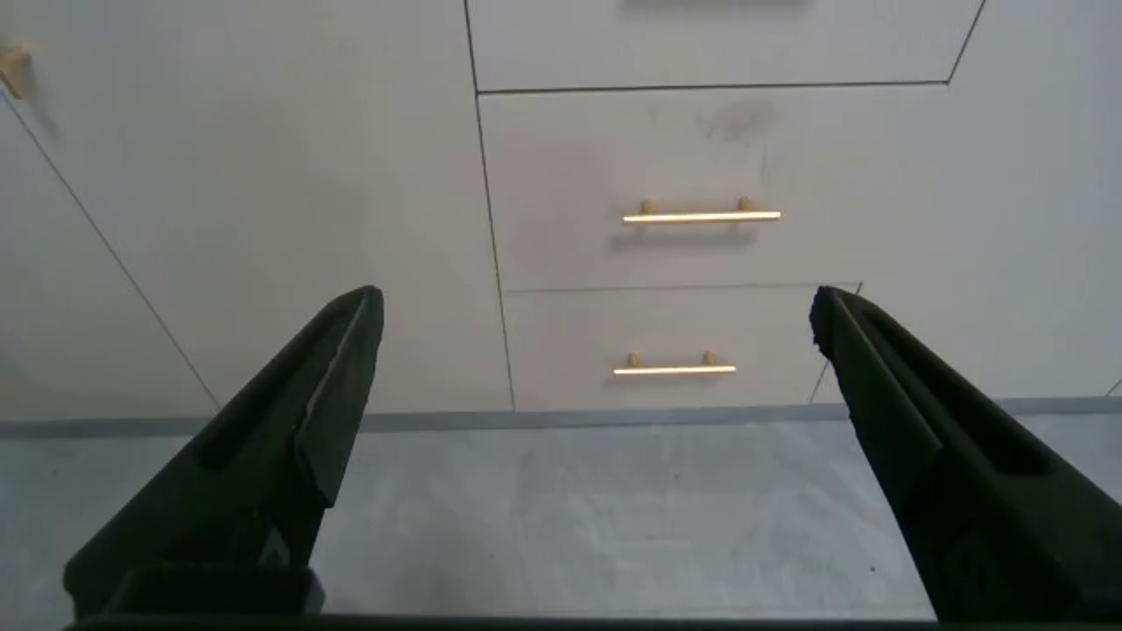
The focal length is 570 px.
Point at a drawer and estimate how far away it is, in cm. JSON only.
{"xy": [547, 42], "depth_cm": 43.8}
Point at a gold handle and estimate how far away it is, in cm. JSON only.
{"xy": [745, 212], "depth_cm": 54.5}
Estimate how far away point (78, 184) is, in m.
0.49
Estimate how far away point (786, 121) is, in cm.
49.4
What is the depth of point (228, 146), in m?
0.48
